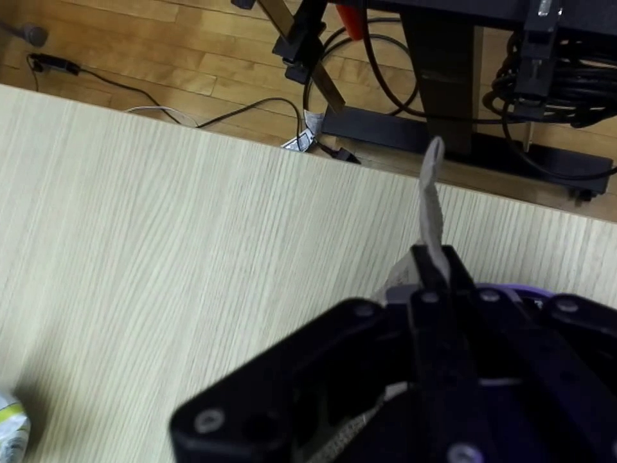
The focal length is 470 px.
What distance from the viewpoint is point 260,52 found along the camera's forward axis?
1.242 m

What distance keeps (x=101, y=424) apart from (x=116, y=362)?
5.4 cm

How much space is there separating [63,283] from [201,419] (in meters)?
0.418

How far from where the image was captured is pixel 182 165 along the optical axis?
16.65 inches

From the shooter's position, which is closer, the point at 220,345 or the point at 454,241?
the point at 454,241

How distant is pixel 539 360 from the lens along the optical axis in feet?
0.291

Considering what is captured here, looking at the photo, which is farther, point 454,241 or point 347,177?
point 347,177

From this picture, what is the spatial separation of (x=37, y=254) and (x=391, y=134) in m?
0.766

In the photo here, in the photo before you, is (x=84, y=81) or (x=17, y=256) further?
(x=84, y=81)

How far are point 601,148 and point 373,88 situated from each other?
528mm

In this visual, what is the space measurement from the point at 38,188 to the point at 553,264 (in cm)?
46.0

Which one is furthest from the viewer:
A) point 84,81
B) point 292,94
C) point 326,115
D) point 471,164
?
point 84,81

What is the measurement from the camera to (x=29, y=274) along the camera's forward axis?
464 mm

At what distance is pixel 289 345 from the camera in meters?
0.107

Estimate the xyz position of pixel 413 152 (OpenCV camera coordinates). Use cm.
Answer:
(23.3, -17.6, 101.9)

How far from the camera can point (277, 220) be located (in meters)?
0.389

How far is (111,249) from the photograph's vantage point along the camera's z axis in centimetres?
43.8

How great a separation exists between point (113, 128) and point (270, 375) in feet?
1.351

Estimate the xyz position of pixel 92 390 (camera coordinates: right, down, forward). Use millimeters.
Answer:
(-187, 139, 429)

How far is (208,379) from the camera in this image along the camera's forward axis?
1.297ft

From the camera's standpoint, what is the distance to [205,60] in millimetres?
1294

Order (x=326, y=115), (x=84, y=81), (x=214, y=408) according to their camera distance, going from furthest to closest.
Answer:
1. (x=84, y=81)
2. (x=326, y=115)
3. (x=214, y=408)

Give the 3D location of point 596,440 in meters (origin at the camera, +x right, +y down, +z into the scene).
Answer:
(0.044, 0.032, 0.068)
